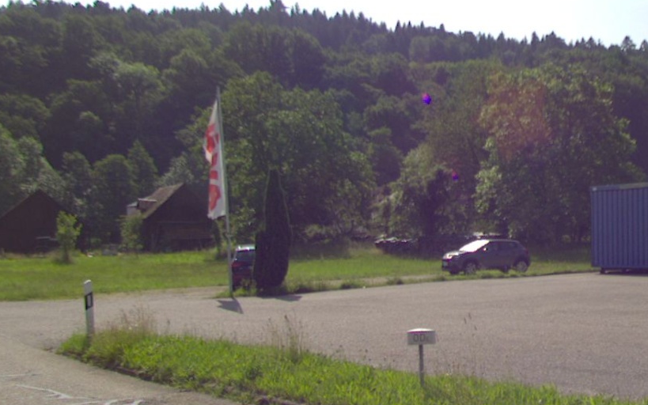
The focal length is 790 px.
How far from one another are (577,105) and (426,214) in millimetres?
13462

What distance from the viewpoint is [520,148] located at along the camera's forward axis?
50.1 metres

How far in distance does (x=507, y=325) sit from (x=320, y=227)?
59.4 metres

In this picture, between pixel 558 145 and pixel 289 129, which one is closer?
pixel 558 145

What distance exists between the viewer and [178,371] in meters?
10.8

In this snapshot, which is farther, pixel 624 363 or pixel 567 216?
pixel 567 216

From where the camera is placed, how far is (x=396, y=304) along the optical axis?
18.4 m

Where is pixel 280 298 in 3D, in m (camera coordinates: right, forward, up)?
(-1.18, 23.27, -2.70)

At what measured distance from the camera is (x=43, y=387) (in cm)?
1104

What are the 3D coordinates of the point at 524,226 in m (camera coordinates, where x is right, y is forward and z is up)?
(12.67, 48.71, -1.39)

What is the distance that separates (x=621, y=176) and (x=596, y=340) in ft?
129

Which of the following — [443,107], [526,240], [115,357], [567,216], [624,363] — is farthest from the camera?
[443,107]

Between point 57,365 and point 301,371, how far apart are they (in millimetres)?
5578

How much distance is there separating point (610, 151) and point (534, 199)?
5.56 metres

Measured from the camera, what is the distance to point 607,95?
5023 centimetres

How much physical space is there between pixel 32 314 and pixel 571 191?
33.6 m

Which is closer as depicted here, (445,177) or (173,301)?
(173,301)

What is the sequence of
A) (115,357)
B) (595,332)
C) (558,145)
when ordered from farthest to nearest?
1. (558,145)
2. (115,357)
3. (595,332)

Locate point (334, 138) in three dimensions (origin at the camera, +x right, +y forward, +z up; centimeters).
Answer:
(116, 7286, 565)

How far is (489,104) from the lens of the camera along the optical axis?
197ft

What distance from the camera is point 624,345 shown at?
9.97 m

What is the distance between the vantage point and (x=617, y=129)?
4861 centimetres

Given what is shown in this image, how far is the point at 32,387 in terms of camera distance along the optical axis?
10.9 m
